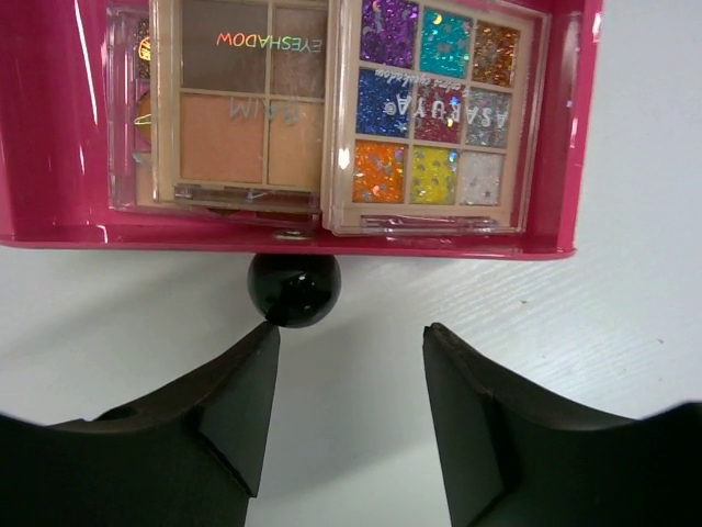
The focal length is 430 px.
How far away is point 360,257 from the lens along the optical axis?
21.6 cm

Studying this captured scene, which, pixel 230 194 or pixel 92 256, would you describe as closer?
pixel 230 194

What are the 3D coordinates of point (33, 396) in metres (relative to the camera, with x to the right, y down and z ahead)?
(-0.162, 0.064, 0.212)

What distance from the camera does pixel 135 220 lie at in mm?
154

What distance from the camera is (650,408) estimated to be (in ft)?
0.739

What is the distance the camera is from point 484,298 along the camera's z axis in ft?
0.720

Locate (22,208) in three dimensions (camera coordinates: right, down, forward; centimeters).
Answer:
(-10.2, -1.8, 12.9)

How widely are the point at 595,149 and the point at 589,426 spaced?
0.650ft

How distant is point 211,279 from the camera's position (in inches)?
8.40

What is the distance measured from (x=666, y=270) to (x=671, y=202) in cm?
3.5

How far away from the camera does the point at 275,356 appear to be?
143 mm

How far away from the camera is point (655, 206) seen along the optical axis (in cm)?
22.1

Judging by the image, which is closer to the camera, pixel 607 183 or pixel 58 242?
pixel 58 242

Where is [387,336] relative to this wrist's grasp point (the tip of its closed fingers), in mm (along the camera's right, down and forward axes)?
(17, 13, 69)

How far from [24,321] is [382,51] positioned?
211 mm

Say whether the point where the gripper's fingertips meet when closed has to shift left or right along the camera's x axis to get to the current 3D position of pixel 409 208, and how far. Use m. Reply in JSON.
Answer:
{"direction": "right", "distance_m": 0.018}

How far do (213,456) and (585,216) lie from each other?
20.9 centimetres

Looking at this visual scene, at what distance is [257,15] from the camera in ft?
0.426

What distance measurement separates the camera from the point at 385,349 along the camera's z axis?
0.716 feet

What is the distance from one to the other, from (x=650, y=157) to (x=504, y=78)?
0.132 metres

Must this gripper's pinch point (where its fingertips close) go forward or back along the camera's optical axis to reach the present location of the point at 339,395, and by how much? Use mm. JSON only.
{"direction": "forward", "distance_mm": 69}

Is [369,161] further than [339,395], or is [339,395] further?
[339,395]

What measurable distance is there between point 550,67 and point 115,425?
0.149 m

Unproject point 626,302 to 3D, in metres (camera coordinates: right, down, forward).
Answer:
(0.139, 0.017, 0.222)

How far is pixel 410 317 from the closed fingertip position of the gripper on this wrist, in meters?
0.075
